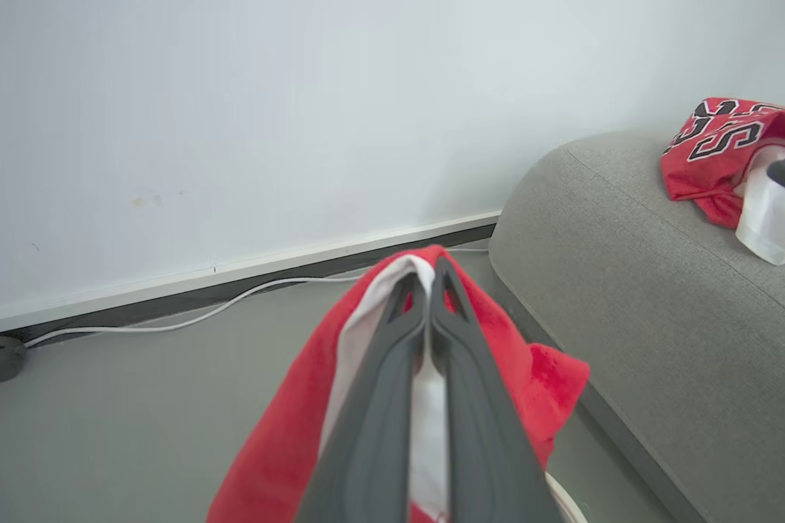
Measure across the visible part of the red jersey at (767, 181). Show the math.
Real size ≈ 12.4 cm
Opposite edges: (756, 255), (780, 106)
Size in the image = sqrt((780 - 756)^2 + (255 - 106)^2) = 151 px
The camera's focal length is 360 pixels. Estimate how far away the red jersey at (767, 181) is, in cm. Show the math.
Depth = focal length * real size / size in the image = 360 * 12.4 / 151 = 29.6 cm
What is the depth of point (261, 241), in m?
0.496
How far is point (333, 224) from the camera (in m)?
0.541
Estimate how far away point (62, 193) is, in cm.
33.6
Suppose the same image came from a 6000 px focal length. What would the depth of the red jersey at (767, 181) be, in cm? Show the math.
Depth = focal length * real size / size in the image = 6000 * 12.4 / 151 = 492.7 cm
